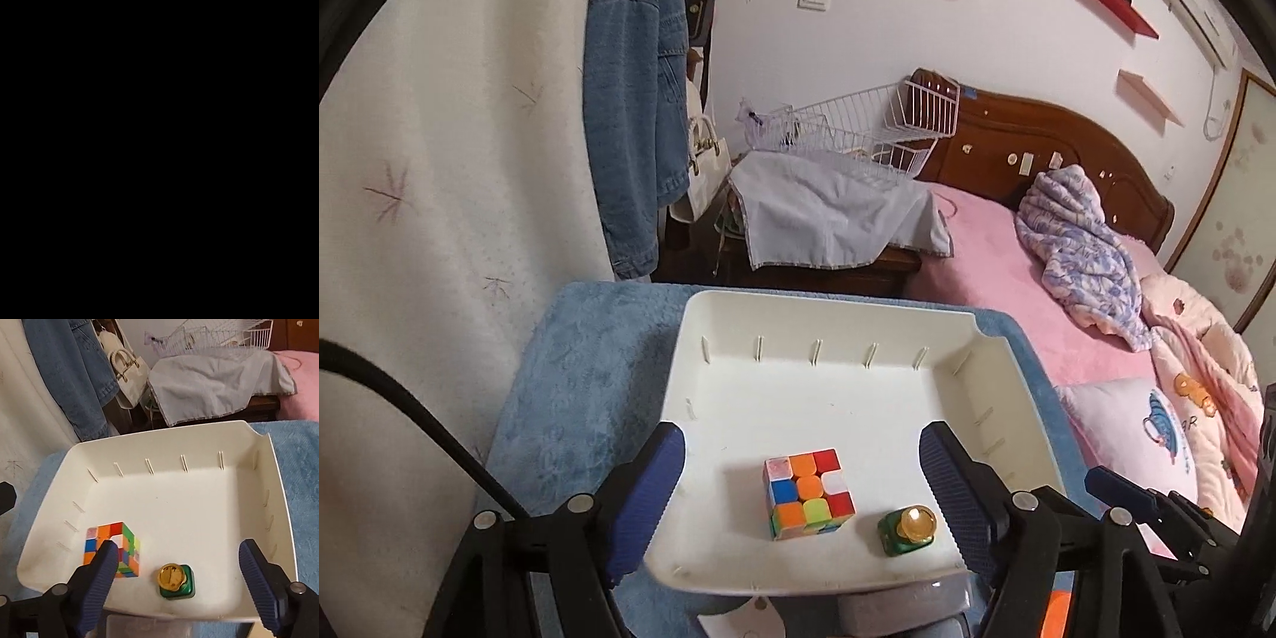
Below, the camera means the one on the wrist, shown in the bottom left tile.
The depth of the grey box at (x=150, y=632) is 17 cm.
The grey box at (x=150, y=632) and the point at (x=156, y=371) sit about 87 cm from each other.
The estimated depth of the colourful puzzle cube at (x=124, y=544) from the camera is 26 cm.
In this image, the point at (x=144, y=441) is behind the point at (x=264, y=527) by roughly 7 cm.
